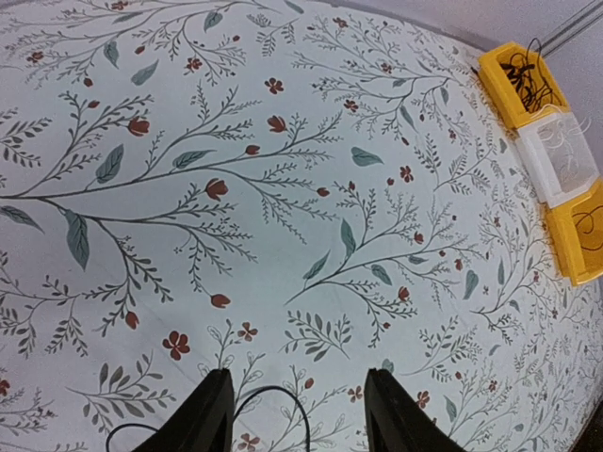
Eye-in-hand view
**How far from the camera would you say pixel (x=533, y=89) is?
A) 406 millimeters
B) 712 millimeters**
A

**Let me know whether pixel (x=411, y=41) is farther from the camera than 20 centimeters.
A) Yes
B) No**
A

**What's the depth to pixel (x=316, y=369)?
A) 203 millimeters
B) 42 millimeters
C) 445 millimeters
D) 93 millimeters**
A

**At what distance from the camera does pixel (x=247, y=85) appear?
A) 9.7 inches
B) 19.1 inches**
A

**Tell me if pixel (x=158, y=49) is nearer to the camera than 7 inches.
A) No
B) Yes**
A

